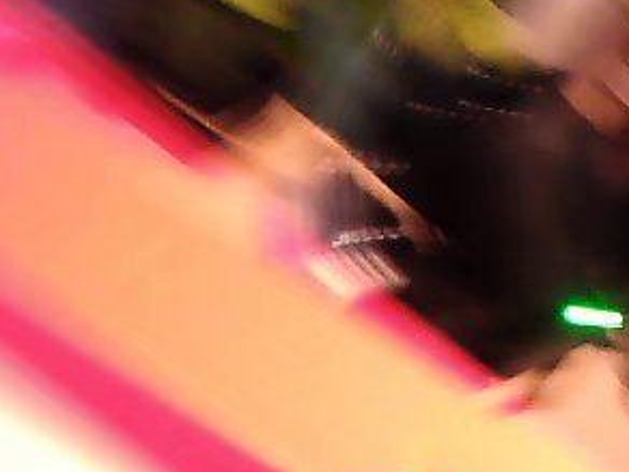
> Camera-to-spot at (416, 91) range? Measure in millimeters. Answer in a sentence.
Seen from the camera, the spot at (416, 91) lies at a depth of 299mm.
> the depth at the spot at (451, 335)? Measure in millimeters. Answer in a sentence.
The spot at (451, 335) appears at a camera distance of 329mm.
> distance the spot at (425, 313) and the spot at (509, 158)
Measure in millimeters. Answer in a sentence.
The vector from the spot at (425, 313) to the spot at (509, 158) has a length of 68mm.
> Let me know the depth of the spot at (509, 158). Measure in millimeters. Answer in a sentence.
The range from the camera to the spot at (509, 158) is 287mm.
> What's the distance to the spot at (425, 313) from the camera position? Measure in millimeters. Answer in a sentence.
The distance from the camera to the spot at (425, 313) comes out to 329mm.
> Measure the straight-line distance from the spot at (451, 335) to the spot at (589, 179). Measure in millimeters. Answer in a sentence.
The actual distance between the spot at (451, 335) and the spot at (589, 179) is close to 72mm.
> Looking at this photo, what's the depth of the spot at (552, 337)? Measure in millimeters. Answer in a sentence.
The distance between the lens and the spot at (552, 337) is 326mm.
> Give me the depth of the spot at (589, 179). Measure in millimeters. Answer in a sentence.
Seen from the camera, the spot at (589, 179) lies at a depth of 297mm.
